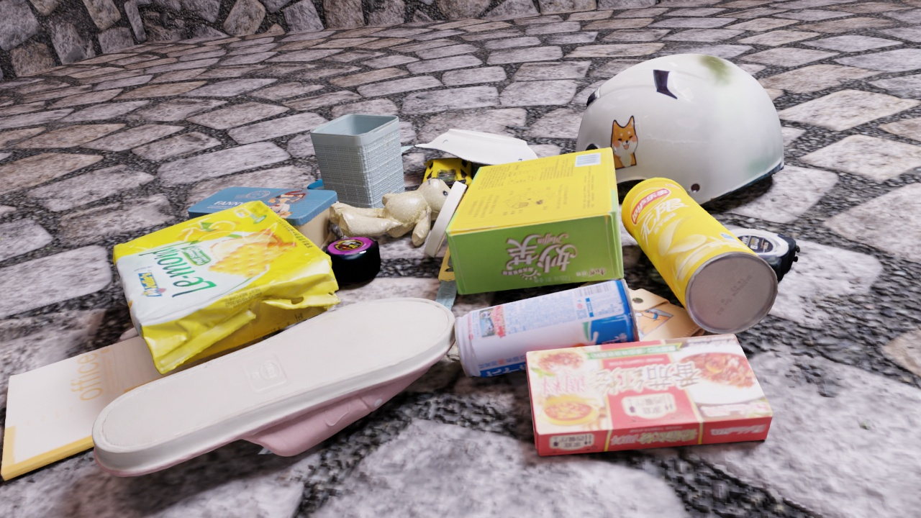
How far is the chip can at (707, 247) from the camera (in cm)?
59.3
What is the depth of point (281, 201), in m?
0.758
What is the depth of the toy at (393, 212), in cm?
77.1
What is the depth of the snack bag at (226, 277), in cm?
60.7
